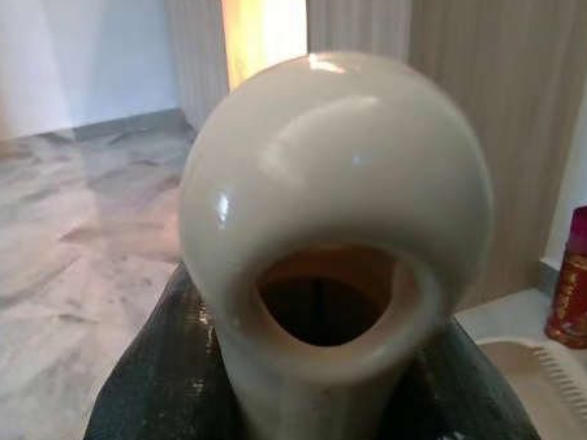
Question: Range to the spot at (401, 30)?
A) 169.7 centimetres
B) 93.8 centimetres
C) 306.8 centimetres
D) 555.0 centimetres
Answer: B

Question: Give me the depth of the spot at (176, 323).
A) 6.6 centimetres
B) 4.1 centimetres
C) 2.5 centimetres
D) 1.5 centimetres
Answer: A

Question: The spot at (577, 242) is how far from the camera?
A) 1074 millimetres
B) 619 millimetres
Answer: A

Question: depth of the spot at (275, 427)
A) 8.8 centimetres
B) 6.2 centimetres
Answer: B

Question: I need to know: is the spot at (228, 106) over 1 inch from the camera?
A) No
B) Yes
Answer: B

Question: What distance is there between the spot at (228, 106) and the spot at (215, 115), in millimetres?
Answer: 2 millimetres

